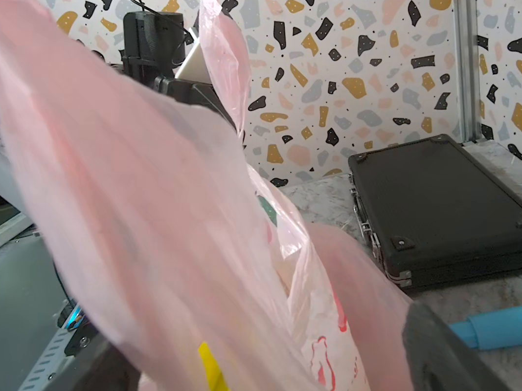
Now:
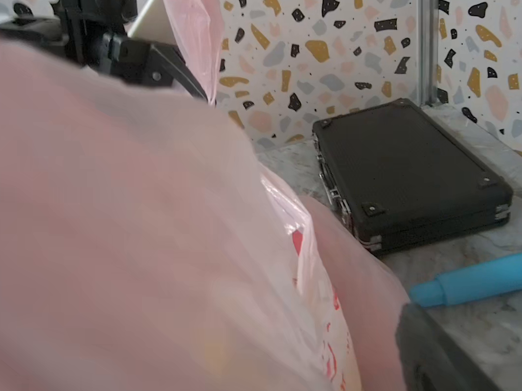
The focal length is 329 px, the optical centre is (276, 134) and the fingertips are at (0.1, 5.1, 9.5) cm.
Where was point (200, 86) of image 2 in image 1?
[231, 120]
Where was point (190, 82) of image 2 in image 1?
[223, 116]
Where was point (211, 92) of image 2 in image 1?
[240, 124]
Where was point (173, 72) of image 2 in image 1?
[210, 107]
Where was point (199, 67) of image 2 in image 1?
[230, 103]
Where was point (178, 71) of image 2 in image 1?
[214, 106]
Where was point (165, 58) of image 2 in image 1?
[203, 96]
